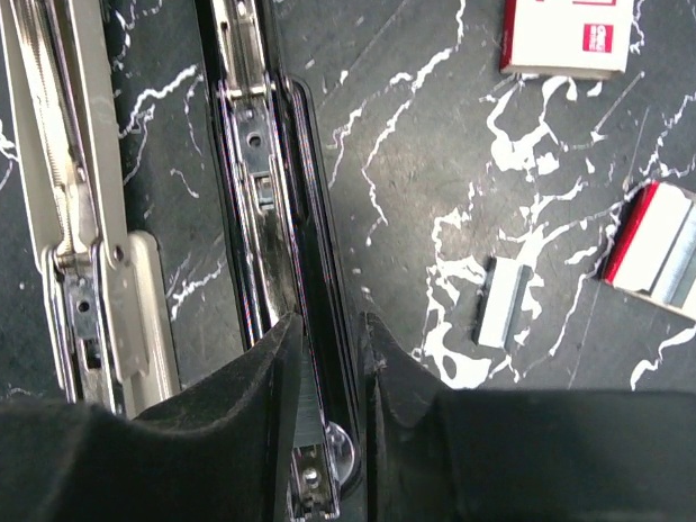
Q1. Answer this for the image: pixel (276, 374) closer to the camera than pixel (355, 376)?
A1. Yes

Q2. How far do you reckon pixel (422, 108) is from pixel (614, 135)?
A2. Roughly 7.0 cm

Q3. So how far is pixel (442, 15) from pixel (318, 140)?
A3. Roughly 6.1 cm

